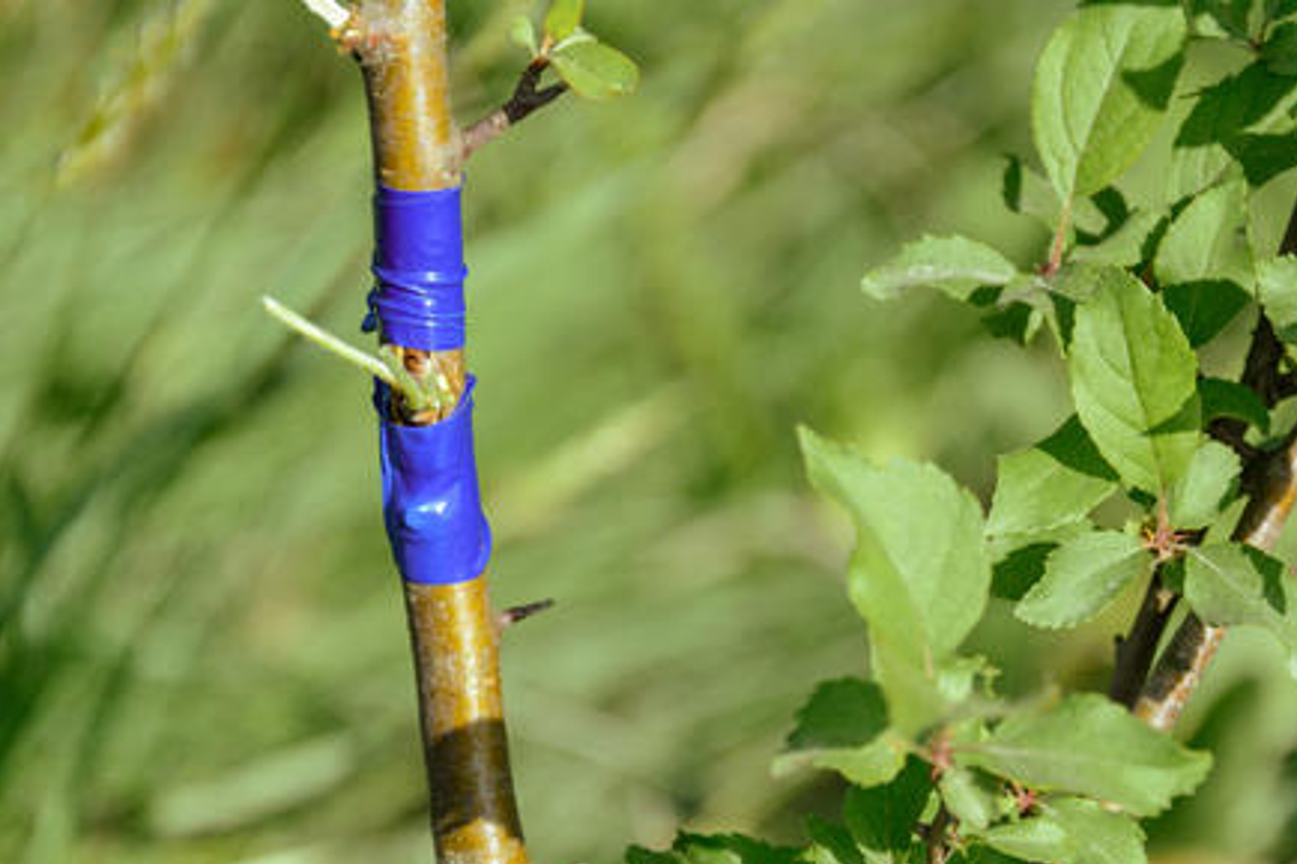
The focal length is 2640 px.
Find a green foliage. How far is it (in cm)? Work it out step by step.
Position in the image: (1137, 384)
Endpoints: (1110, 270), (1161, 494)
Span in the image = √((1161 − 1110)² + (494 − 270)²) = 230 px
True span ≈ 4.7 cm
Distance from the camera = focal length × true span / span in the image = 2640 × 4.7 / 230 = 53.9 cm
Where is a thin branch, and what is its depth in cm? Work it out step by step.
Position in the image: (1143, 641)
Endpoints: (1119, 701), (1161, 569)
Span in the image = √((1161 − 1119)² + (701 − 569)²) = 139 px
True span ≈ 3.1 cm
Distance from the camera = focal length × true span / span in the image = 2640 × 3.1 / 139 = 58.9 cm
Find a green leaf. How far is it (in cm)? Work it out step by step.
Position in the image: (907, 569)
Endpoints: (880, 464), (939, 710)
Span in the image = √((939 − 880)² + (710 − 464)²) = 253 px
True span ≈ 4.8 cm
Distance from the camera = focal length × true span / span in the image = 2640 × 4.8 / 253 = 50.1 cm
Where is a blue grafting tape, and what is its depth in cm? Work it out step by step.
Position in the image: (431, 494)
Endpoints: (384, 387), (446, 584)
Span in the image = √((446 − 384)² + (584 − 387)²) = 207 px
True span ≈ 4.6 cm
Distance from the camera = focal length × true span / span in the image = 2640 × 4.6 / 207 = 58.7 cm
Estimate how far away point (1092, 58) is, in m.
0.563
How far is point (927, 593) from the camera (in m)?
0.509
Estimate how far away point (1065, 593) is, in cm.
55.0
